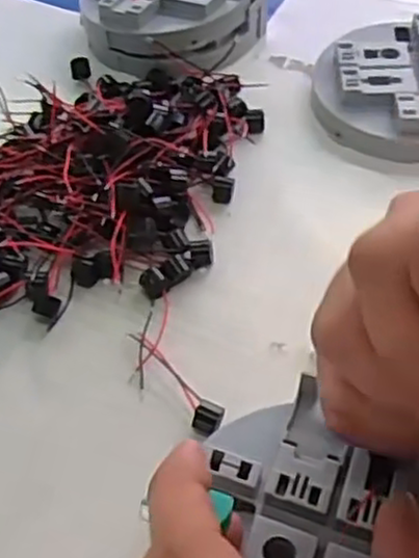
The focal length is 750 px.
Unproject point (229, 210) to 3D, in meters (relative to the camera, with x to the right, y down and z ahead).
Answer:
(0.009, -0.033, 0.369)

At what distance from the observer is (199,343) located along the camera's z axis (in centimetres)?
32.0

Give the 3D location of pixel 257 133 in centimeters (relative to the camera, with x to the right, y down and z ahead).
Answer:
(2.5, -7.7, 39.8)

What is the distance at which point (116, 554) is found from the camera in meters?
0.267

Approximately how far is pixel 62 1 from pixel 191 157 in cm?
27.6

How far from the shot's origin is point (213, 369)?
31.1 cm

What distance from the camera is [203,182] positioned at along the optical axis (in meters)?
0.371

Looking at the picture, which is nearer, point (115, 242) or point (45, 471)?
point (45, 471)

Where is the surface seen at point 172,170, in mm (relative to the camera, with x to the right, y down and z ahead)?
(-18, -52, 358)

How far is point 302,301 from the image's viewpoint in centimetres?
33.5

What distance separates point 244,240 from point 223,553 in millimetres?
186

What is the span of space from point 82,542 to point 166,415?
0.058 meters

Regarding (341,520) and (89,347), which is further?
(89,347)

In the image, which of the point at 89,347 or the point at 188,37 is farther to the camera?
the point at 188,37

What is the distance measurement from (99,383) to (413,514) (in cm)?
13.0

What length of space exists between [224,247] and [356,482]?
133mm

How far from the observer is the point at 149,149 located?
0.361 meters

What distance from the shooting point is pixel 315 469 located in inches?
10.38

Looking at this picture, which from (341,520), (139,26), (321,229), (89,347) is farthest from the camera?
(139,26)

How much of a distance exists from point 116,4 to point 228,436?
10.54 inches

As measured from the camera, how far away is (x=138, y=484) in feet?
0.935

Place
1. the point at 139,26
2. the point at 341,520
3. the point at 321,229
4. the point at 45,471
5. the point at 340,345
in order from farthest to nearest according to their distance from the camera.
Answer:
the point at 139,26, the point at 321,229, the point at 45,471, the point at 341,520, the point at 340,345

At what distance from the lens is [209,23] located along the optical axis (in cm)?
42.2
